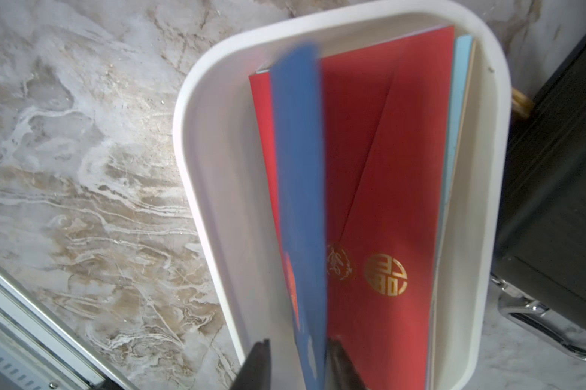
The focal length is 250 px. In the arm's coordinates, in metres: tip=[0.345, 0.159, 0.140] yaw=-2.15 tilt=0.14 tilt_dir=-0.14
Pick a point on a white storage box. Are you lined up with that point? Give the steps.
White storage box: at (244, 275)
Going straight down, the gripper lands at: (308, 223)
Gap right in the picture ≈ -0.046 m
Gap up in the picture ≈ -0.024 m
Picture right, in the arm's axes = (cos(yaw), sin(yaw)) = (cos(-2.15), sin(-2.15)) = (-0.547, -0.837)
Picture up, in the arm's axes = (-sin(yaw), cos(yaw)) = (0.837, -0.547)
Move = gap right × picture right + gap up × picture up = -0.046 × (-0.547, -0.837) + (-0.024) × (0.837, -0.547) = (0.005, 0.052) m
Target = tip + move = (0.345, 0.159) + (0.005, 0.052) = (0.350, 0.211) m
Length of the move = √(0.005² + 0.052²) = 0.052 m
Lined up (within 0.02 m)? 0.052 ≥ 0.02, so no
